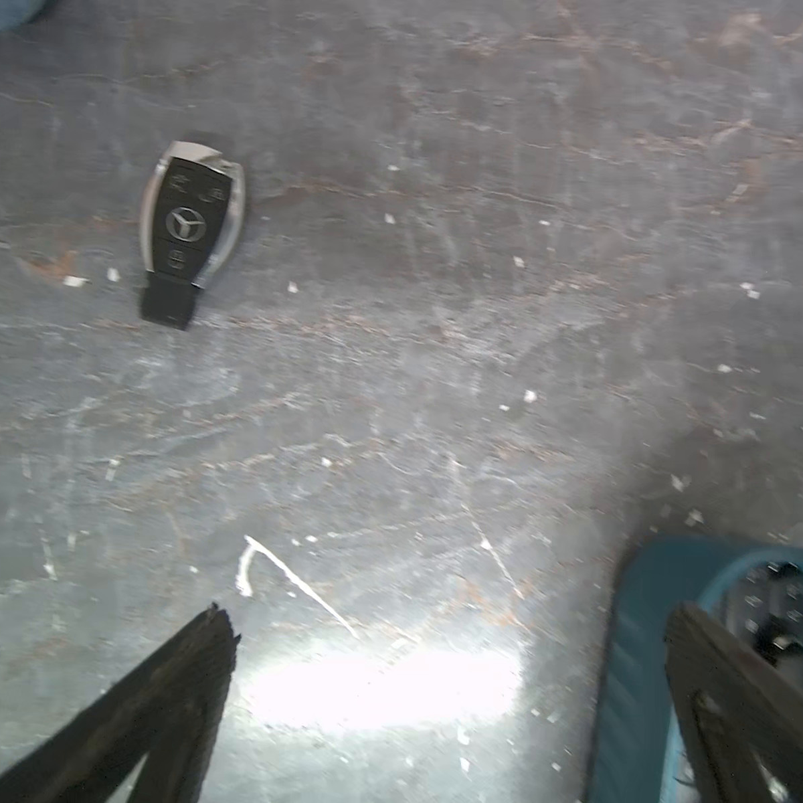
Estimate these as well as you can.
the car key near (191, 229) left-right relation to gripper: left
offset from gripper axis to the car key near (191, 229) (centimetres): left 10.9; up 5.7
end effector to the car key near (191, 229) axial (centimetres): 13.5
